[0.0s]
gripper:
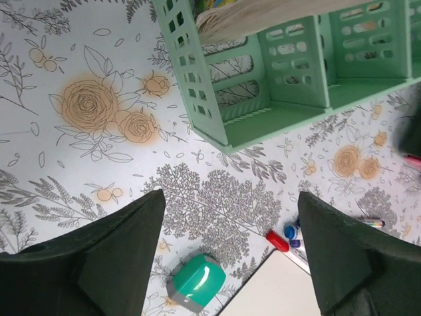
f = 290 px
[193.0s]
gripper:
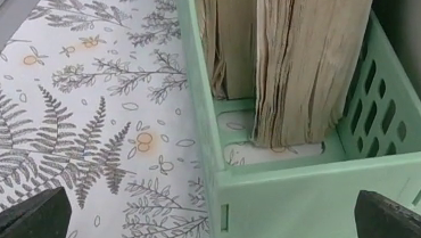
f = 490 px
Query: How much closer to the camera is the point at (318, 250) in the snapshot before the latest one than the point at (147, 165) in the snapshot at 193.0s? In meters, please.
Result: 0.166m
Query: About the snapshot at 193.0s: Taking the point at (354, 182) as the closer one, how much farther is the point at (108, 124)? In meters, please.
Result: 0.119m
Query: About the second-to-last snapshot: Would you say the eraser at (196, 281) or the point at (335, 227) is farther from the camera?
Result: the eraser at (196, 281)
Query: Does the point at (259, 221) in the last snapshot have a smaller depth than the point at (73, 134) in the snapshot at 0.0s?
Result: yes
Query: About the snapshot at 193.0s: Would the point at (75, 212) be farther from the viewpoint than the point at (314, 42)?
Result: yes
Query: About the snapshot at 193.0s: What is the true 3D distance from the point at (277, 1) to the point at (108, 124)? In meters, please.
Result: 0.141m
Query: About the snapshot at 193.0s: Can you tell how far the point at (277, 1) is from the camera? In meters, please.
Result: 0.197m
